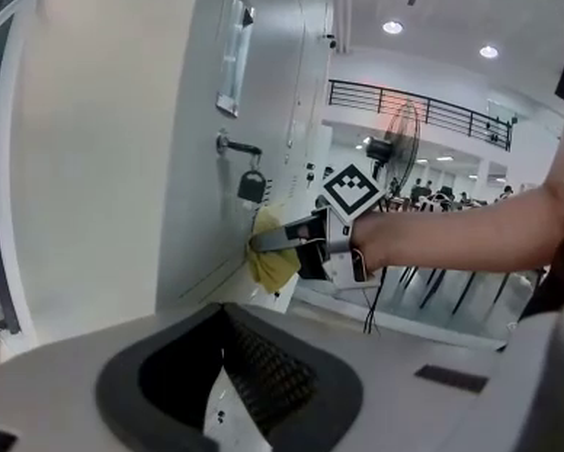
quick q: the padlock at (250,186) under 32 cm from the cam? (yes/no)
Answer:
yes
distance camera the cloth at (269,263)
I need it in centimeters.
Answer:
Looks like 33.0 cm.
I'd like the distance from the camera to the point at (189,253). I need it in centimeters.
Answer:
I'd say 17.4 cm.
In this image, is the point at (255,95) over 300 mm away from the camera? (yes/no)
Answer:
no
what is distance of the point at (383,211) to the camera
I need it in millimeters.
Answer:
Around 302 mm.
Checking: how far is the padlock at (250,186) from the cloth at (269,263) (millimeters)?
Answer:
170 mm or so.
